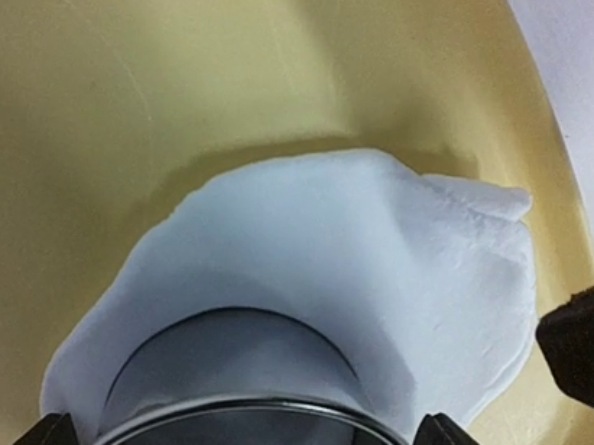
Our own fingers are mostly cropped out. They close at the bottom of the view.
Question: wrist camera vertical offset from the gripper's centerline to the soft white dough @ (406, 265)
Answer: Shift 1.4 inches up to line up.

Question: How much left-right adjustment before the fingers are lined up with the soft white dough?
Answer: About 1.1 inches right.

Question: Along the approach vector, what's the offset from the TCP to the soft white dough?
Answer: 0.5 inches ahead.

